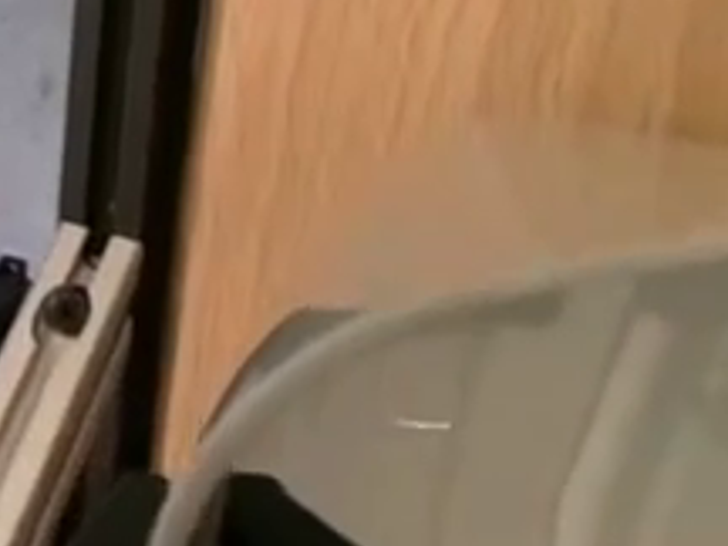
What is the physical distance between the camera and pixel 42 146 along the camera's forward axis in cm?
121.0

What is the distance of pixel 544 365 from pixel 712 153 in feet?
0.119

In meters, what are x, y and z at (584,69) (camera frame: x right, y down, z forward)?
(0.028, -0.027, 0.160)

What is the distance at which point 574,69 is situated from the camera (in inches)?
6.32

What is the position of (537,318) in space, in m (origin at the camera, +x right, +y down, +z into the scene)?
(0.024, 0.007, 0.168)

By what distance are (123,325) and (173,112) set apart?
47 millimetres

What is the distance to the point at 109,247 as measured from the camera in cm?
22.7

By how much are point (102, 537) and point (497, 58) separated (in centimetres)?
10.2

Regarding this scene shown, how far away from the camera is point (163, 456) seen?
0.730ft

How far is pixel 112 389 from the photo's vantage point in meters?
0.233

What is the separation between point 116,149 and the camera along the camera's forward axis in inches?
8.81

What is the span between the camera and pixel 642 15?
0.513 feet

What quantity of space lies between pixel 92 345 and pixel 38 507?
3.5 centimetres

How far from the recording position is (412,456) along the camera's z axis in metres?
0.170

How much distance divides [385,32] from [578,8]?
0.026 meters

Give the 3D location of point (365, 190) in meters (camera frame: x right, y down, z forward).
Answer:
(-0.001, -0.013, 0.173)

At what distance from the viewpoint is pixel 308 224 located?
179mm
